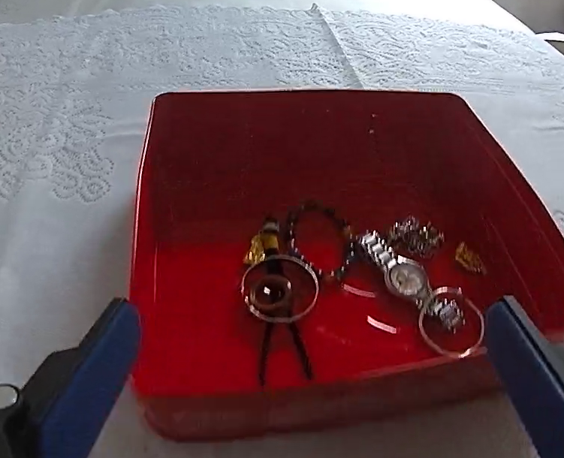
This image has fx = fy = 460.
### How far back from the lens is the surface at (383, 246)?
31.1 cm

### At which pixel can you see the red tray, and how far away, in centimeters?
(372, 402), 21.0 cm

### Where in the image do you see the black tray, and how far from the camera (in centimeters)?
There isn't a black tray in this view.

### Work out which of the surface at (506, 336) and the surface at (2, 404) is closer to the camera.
The surface at (2, 404)

